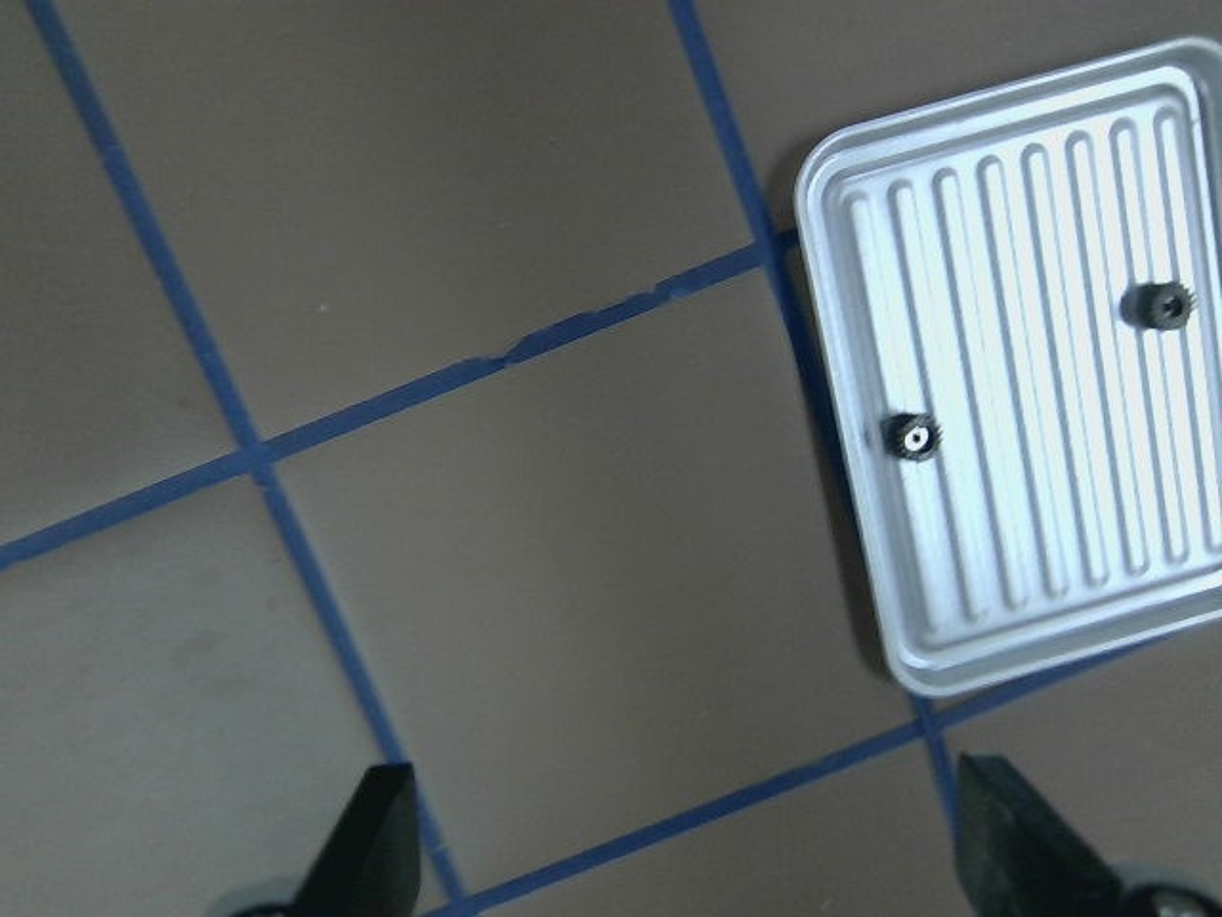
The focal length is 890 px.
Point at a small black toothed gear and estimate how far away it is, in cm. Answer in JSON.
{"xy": [913, 434], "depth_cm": 39.7}
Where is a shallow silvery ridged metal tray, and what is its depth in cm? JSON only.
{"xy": [986, 230], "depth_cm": 39.1}
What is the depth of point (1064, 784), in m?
0.454
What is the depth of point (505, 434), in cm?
39.6
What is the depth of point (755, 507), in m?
0.410
